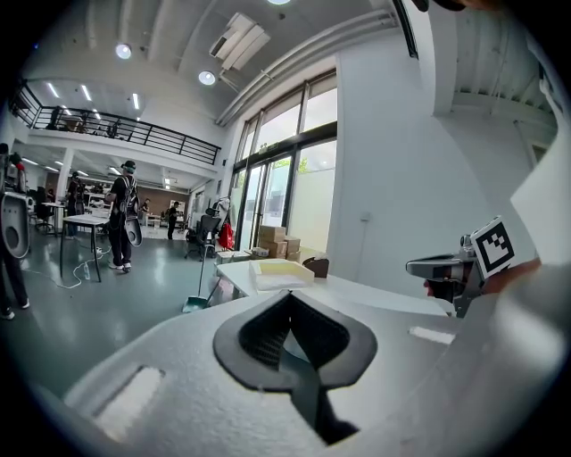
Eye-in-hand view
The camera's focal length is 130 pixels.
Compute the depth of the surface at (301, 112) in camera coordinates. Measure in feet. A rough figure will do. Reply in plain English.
I'd estimate 7 ft.
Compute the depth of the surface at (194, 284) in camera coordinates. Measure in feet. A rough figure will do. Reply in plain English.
I'd estimate 5 ft.
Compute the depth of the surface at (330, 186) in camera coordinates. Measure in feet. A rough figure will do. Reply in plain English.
I'd estimate 6 ft.
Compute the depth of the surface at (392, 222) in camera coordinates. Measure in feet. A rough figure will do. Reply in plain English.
I'd estimate 3 ft.
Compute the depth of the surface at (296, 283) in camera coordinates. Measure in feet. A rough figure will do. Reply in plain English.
I'd estimate 2 ft.
